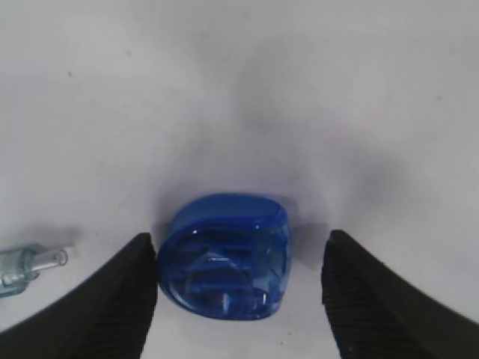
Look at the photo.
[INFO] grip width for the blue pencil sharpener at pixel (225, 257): 4.0 cm
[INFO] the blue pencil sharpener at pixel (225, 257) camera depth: 10.8 cm
